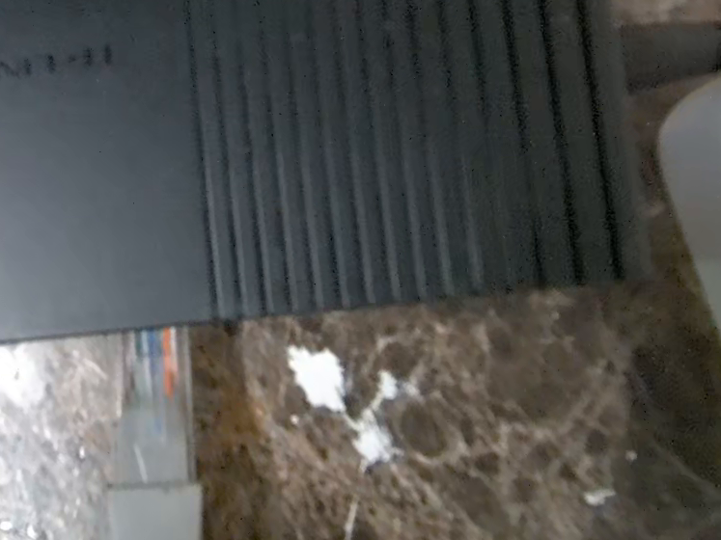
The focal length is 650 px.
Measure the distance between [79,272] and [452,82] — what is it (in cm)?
5.0

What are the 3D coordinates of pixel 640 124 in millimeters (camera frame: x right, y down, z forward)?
(40, -21, 117)

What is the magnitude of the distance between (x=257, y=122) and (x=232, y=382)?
0.043m

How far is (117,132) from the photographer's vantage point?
7.7 cm

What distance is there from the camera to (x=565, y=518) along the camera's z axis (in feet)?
0.377

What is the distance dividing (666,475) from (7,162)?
10.6cm

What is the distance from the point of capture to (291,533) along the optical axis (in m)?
0.107

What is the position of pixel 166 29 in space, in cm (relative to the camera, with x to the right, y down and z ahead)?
(-2.5, -2.9, 7.8)

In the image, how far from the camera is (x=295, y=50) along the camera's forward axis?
81mm

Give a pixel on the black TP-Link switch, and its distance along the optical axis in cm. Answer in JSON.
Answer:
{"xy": [54, 112], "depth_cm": 7.6}

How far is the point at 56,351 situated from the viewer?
0.099 m

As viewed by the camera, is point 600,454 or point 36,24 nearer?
point 36,24

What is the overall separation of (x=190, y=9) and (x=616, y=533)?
0.315ft

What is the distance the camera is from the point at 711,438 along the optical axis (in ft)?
0.391

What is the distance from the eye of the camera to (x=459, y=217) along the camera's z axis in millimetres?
84

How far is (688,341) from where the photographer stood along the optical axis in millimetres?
119

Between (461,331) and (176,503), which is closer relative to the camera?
(176,503)

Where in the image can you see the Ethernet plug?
(153,454)
